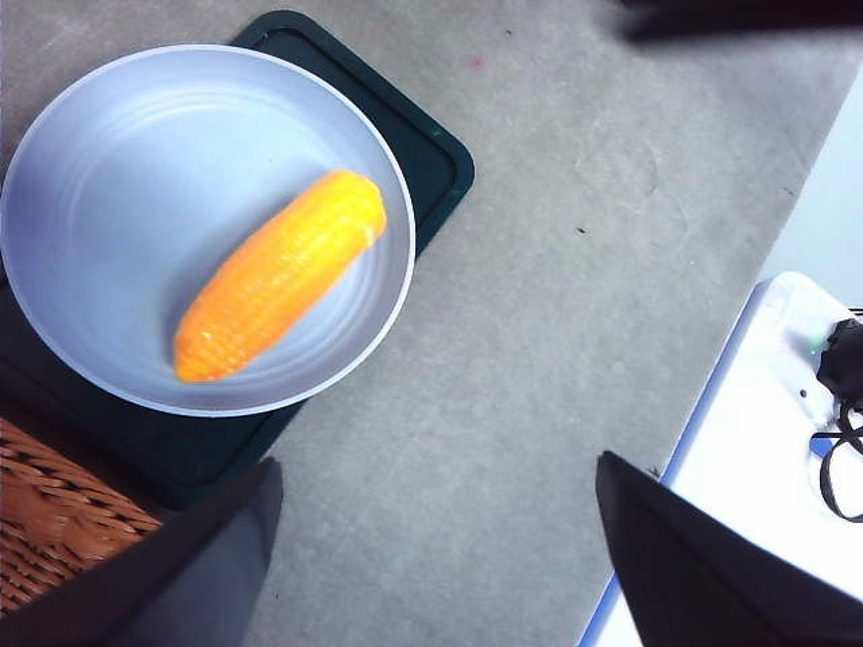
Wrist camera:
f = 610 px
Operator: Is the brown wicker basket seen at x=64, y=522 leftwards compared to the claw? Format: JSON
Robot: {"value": true}
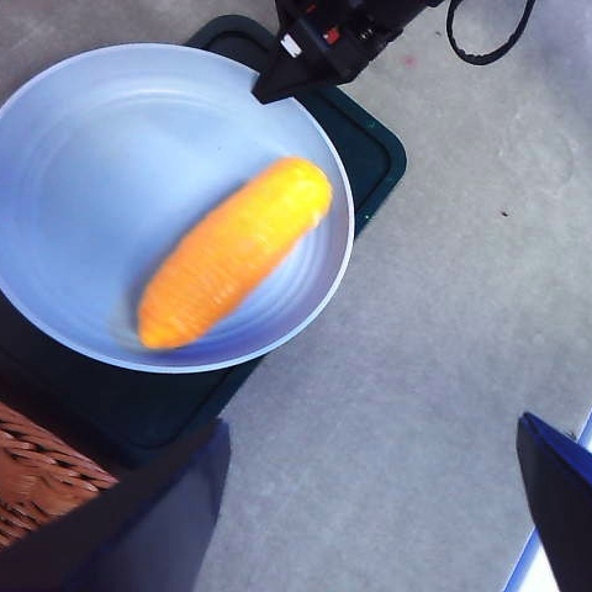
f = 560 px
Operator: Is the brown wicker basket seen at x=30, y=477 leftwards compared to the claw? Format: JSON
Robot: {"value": true}
